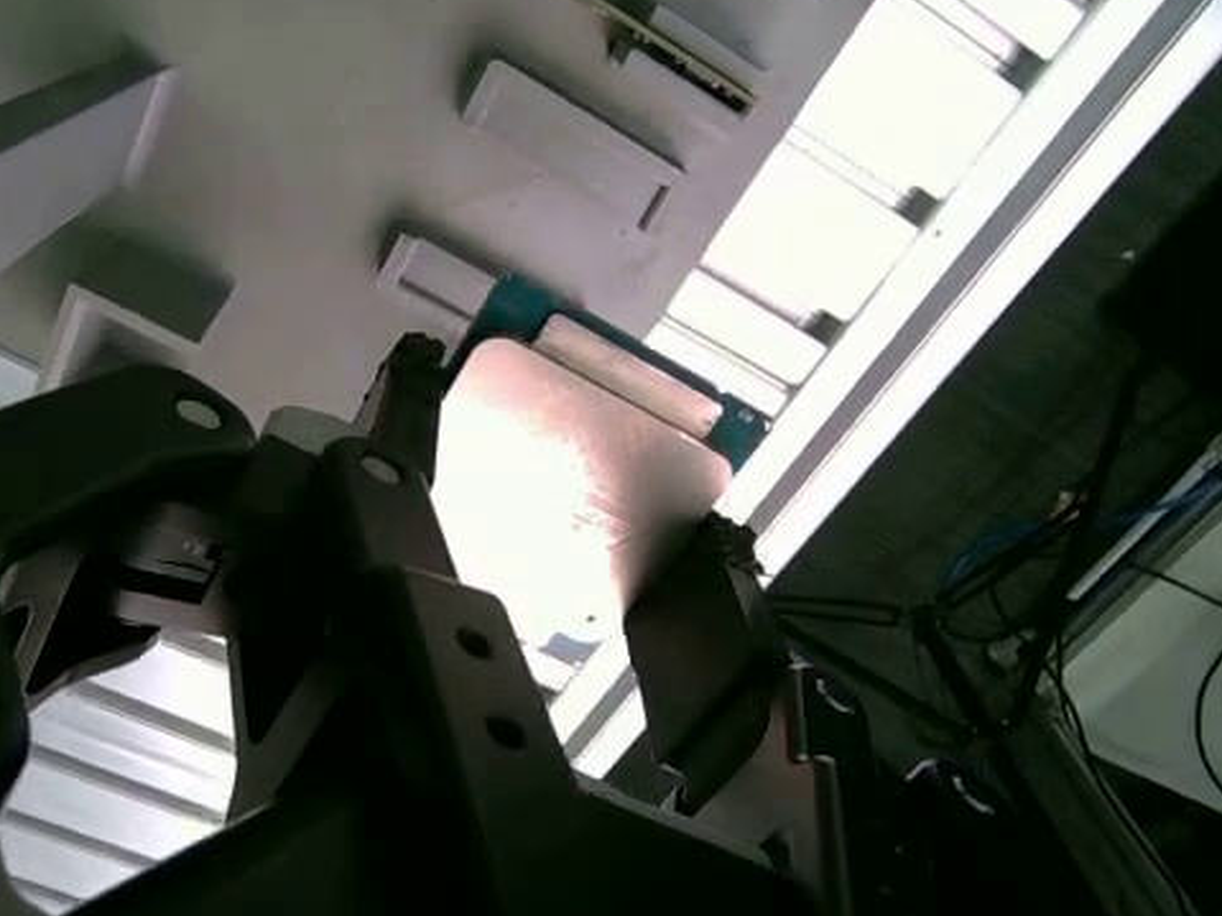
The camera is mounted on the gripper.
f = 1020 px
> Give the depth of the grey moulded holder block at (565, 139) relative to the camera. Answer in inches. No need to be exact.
10 inches.
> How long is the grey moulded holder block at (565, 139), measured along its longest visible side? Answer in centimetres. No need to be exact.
5 centimetres.
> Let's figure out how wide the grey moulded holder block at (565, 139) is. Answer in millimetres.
17 millimetres.
